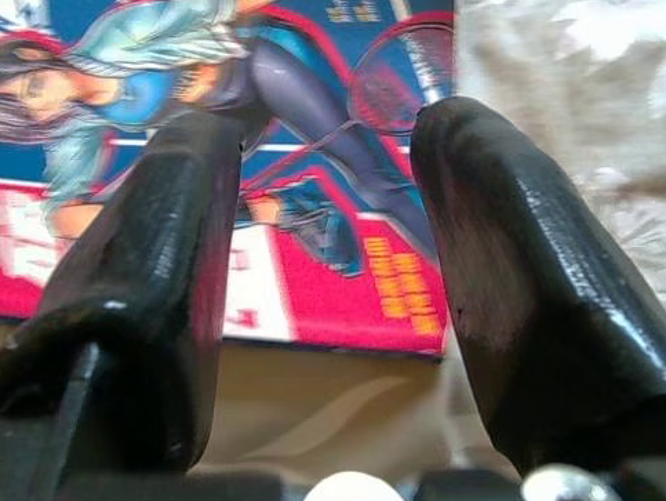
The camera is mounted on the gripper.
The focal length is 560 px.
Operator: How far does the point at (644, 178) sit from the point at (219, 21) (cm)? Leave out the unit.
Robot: 17.7
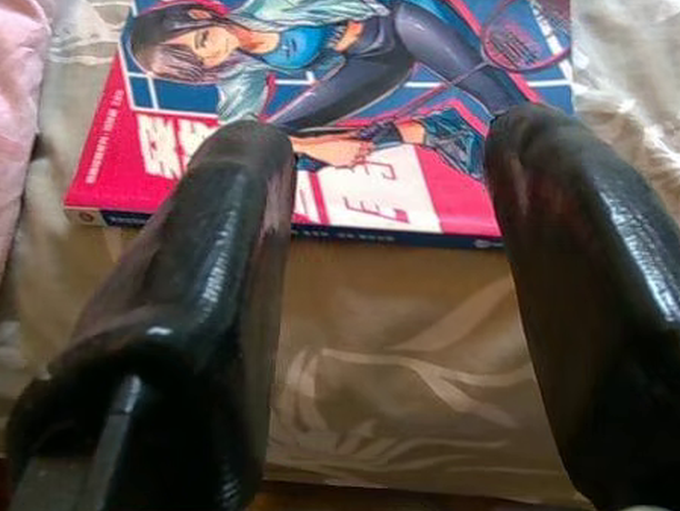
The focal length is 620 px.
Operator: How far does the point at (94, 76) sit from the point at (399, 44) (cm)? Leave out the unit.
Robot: 14.5
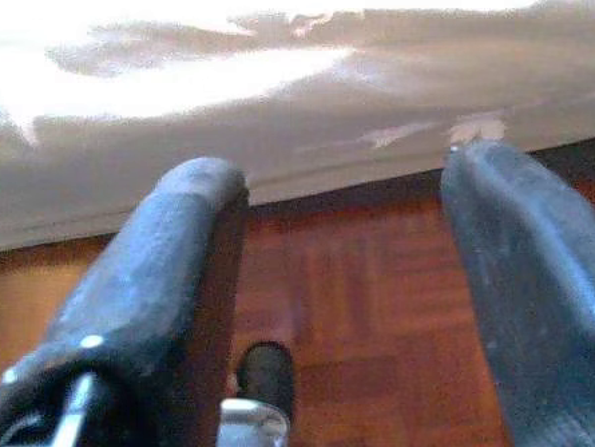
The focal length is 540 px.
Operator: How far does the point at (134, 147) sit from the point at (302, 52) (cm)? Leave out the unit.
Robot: 10.8
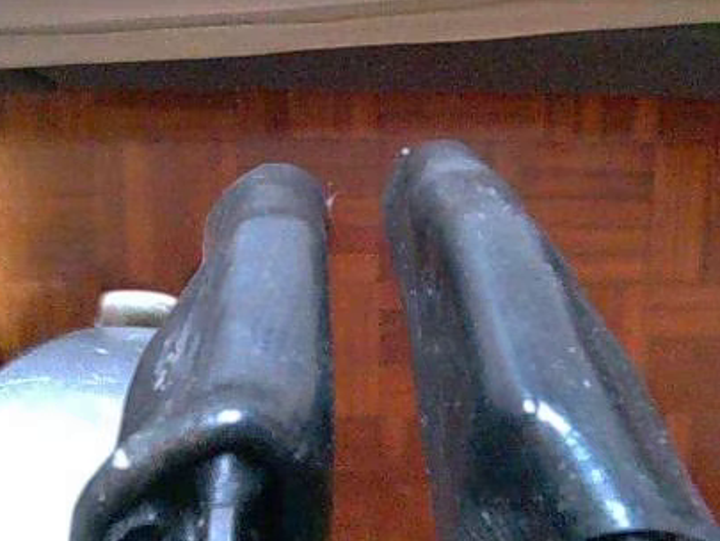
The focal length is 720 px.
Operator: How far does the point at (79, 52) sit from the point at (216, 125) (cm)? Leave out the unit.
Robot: 23.0
